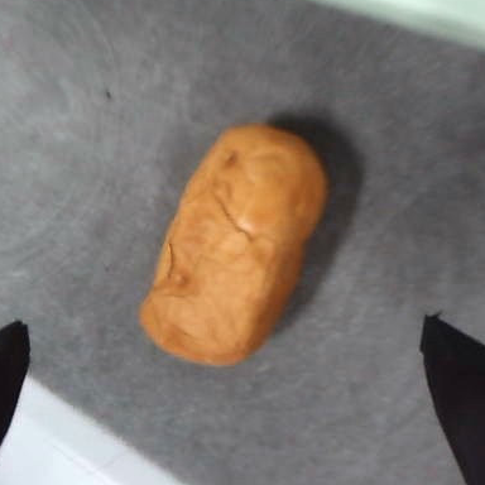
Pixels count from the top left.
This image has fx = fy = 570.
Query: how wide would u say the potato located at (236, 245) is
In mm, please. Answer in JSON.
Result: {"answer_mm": 50}
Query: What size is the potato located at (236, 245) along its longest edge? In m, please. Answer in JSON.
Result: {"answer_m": 0.090}
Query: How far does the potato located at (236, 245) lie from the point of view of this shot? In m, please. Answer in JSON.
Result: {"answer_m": 0.195}
